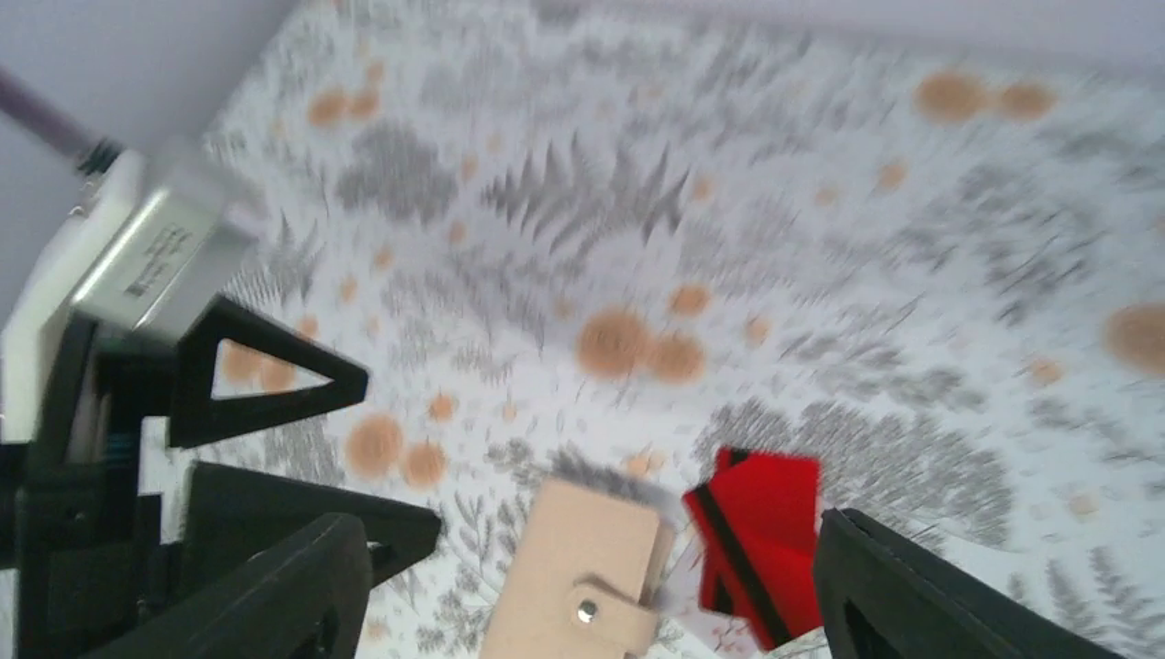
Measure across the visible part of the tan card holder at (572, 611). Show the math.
Real size: about 8.0 cm
Edges: (511, 566), (653, 610)
Apparent size = sqrt((653 - 511)^2 + (610 - 566)^2) = 149 px
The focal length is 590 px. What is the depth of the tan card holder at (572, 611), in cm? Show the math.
Depth = focal length * real size / apparent size = 590 * 8.0 / 149 = 31.7 cm
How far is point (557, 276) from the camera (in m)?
0.401
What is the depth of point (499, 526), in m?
0.349
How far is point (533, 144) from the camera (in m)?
0.449
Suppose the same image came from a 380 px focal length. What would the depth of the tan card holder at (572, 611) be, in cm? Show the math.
Depth = focal length * real size / apparent size = 380 * 8.0 / 149 = 20.4 cm
